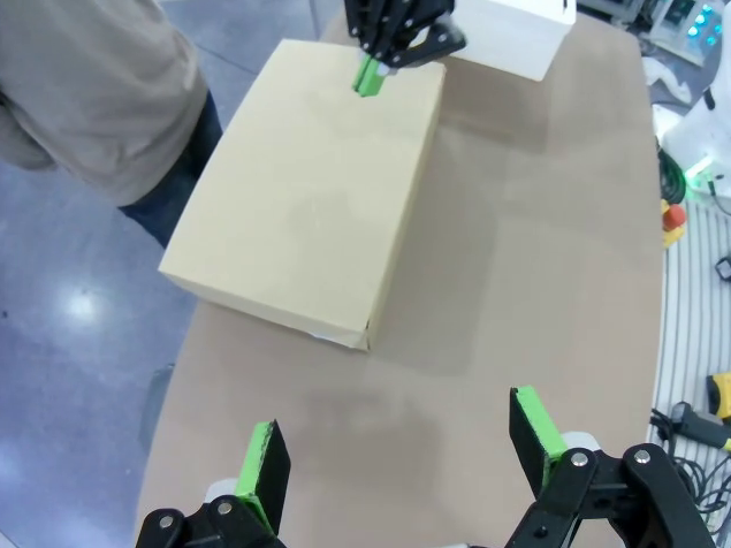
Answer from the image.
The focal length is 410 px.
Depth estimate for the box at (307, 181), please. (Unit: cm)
40.8
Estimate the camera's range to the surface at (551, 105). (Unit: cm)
59.1
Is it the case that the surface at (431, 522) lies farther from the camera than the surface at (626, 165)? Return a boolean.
False
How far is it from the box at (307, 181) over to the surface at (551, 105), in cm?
44.0
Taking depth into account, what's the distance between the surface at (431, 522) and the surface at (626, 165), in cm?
58.3
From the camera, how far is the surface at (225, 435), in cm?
44.0
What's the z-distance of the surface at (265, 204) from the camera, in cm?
40.0
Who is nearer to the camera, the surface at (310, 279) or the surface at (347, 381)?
surface at (310, 279)
